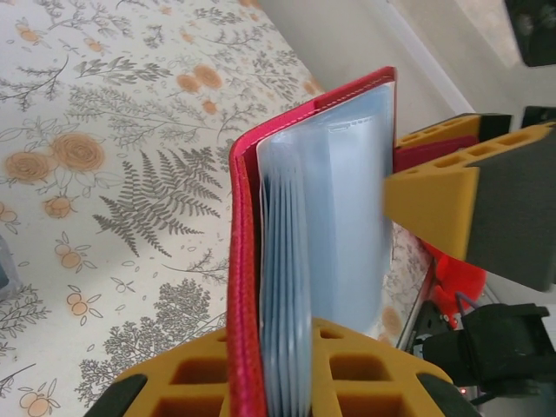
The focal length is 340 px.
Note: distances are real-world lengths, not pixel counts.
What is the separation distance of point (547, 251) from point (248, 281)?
11.6 centimetres

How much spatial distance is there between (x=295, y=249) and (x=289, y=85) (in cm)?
54.8

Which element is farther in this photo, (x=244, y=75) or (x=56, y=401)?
(x=244, y=75)

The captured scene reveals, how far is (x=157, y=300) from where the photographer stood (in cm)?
27.8

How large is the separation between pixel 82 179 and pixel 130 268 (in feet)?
0.285

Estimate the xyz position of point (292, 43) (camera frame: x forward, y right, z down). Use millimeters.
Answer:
(743, 39, -360)

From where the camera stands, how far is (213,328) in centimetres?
29.5

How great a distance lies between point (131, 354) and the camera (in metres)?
0.248

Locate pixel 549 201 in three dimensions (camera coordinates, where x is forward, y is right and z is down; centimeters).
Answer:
(11.4, 9.3, -0.2)

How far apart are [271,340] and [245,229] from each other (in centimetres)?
2.2

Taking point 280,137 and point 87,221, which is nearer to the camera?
point 280,137

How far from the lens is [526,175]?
113mm

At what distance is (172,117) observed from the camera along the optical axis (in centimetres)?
38.0

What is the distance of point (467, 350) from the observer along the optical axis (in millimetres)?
378

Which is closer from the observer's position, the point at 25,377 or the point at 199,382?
the point at 199,382

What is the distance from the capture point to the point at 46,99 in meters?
0.299

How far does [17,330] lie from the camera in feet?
0.708

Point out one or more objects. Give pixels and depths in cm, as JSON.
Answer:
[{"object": "red cover", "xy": [245, 261], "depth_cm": 6.6}]
